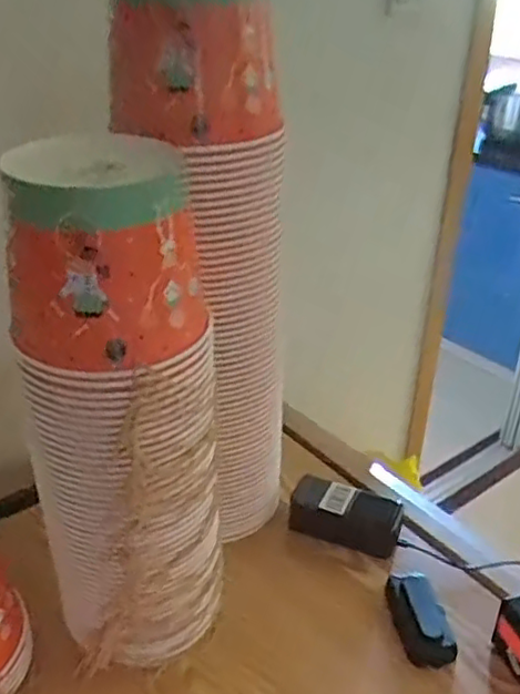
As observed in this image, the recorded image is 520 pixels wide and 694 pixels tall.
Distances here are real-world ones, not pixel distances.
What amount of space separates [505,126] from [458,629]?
6.583 feet

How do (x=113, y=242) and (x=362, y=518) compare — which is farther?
(x=362, y=518)

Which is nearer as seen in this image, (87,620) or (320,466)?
(87,620)

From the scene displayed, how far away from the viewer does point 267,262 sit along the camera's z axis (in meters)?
0.673

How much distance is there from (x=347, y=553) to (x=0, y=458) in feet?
1.429

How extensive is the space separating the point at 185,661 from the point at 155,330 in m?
0.357

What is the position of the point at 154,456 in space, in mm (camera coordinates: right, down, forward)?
(-84, 87, 561)

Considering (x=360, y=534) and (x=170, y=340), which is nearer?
(x=170, y=340)

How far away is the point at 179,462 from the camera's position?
1.924 ft

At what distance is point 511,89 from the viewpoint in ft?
7.034

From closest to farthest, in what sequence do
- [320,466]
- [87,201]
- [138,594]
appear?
[87,201]
[138,594]
[320,466]

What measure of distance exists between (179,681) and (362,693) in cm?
17.6

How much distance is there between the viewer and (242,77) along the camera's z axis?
23.48 inches

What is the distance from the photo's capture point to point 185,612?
66.6 cm

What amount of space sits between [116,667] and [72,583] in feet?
0.298

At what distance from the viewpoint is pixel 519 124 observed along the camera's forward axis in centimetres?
235.7

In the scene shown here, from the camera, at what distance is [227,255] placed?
640mm

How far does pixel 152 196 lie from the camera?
1.591 feet

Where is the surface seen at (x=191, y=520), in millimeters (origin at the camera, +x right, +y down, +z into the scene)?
(-62, 156, 629)

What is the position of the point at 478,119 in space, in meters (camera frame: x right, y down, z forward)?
(0.665, -0.690, 2.191)

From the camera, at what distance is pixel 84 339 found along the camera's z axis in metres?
0.510

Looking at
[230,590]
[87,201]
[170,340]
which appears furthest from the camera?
[230,590]

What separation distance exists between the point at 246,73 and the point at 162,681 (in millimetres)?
550
